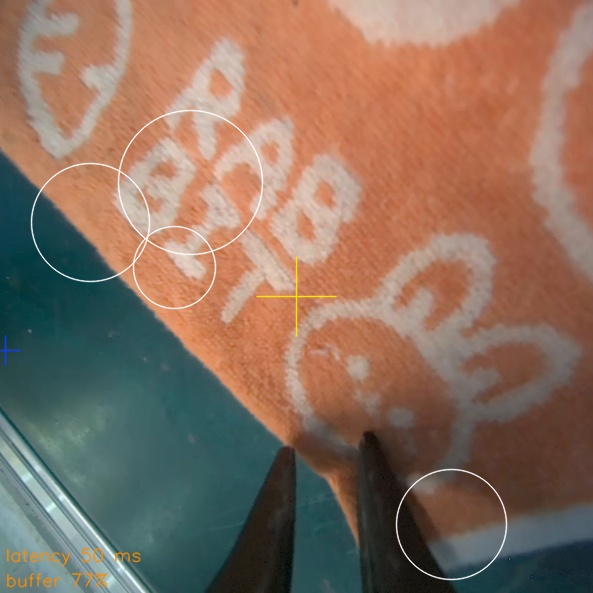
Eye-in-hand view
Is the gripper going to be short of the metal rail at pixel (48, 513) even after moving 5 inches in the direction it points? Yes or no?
No
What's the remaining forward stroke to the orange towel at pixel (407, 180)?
0.4 inches
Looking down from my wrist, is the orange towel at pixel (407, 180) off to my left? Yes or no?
No
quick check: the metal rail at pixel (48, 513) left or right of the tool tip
Left
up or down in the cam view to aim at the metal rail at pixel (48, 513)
Down
